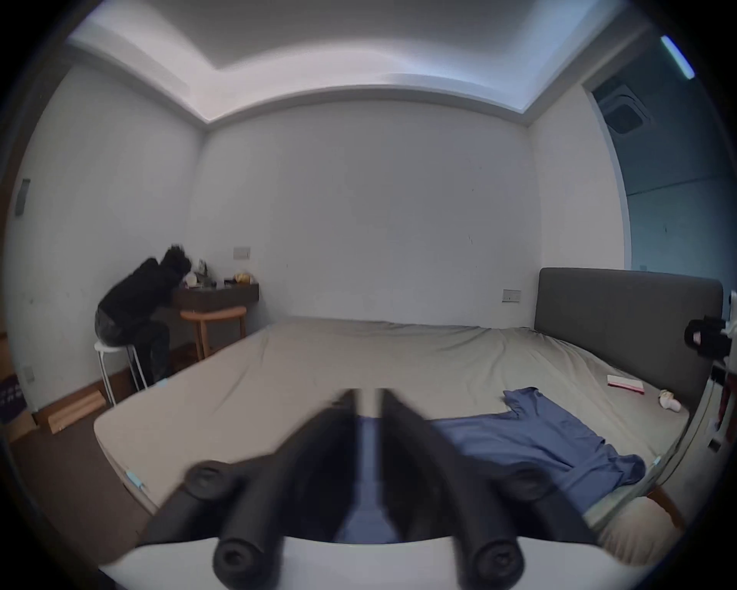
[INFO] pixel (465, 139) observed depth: 4.5 feet
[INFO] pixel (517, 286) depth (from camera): 4.8 feet
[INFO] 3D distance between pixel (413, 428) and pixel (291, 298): 5.4 feet
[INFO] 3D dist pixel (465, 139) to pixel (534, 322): 5.2 feet
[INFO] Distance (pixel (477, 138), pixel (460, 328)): 5.1 feet
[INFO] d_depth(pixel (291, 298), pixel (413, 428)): 5.0 feet
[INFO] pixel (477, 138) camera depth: 4.4 feet
